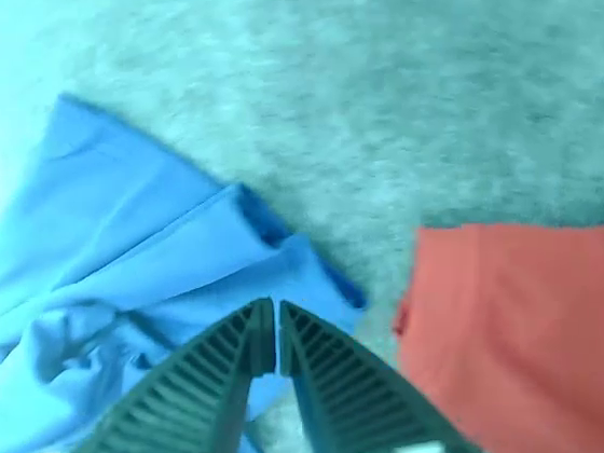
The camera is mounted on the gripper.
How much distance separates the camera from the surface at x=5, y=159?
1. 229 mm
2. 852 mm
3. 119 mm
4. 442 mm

1

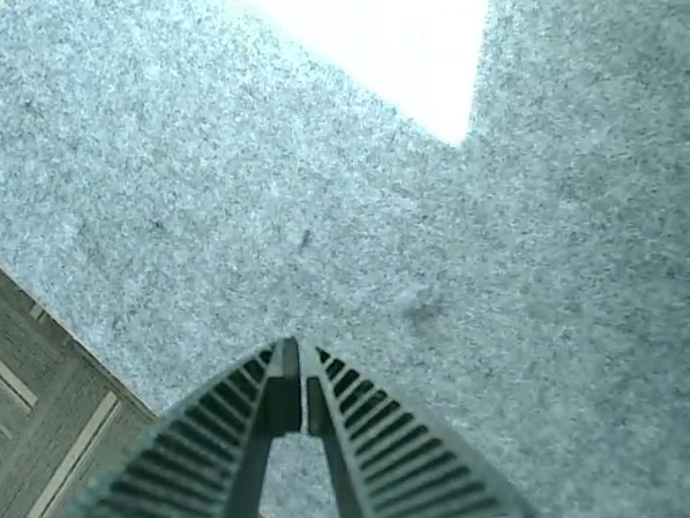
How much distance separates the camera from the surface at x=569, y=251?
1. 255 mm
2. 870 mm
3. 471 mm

1

